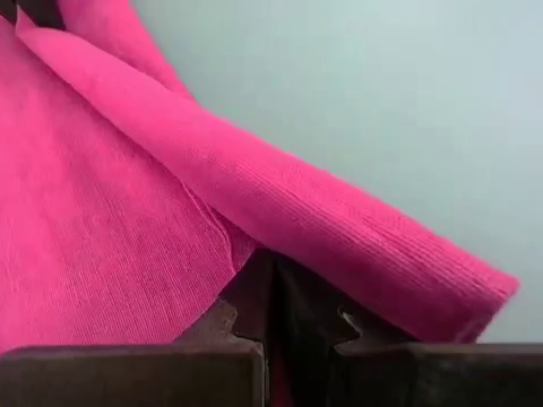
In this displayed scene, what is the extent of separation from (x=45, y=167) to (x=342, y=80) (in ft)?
0.393

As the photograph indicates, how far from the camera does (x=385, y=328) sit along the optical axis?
0.211 feet

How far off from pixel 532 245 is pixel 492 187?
0.062 ft

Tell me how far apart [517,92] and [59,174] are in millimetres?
166

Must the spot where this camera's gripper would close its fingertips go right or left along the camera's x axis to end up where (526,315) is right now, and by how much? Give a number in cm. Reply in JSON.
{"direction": "right", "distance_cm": 6.6}

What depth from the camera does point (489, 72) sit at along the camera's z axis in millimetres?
126

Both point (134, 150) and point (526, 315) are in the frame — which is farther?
point (134, 150)

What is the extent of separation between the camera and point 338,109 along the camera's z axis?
122mm

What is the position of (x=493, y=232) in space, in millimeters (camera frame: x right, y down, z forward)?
(62, 8, 108)

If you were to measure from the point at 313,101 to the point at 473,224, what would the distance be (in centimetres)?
6.1

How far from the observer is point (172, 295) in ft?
0.389

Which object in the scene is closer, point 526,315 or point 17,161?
point 526,315

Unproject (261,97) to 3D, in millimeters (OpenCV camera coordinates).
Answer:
(-3, -36, 124)

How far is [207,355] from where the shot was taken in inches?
1.36

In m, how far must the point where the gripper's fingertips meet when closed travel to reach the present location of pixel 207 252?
0.025

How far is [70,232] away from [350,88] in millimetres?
113

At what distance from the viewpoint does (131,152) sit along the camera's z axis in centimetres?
14.0

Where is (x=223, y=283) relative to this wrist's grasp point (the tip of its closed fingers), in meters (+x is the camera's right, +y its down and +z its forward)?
(-0.016, 0.006, 0.007)

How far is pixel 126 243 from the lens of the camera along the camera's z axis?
0.126 m

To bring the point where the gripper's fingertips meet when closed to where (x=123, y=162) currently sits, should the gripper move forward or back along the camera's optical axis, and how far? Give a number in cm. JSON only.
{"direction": "forward", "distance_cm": 2.9}

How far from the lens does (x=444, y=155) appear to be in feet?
0.381

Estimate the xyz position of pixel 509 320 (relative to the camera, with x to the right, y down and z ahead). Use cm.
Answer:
(6.2, 3.1, 10.0)

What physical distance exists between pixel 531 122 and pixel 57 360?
5.46 inches

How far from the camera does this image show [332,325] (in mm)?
65
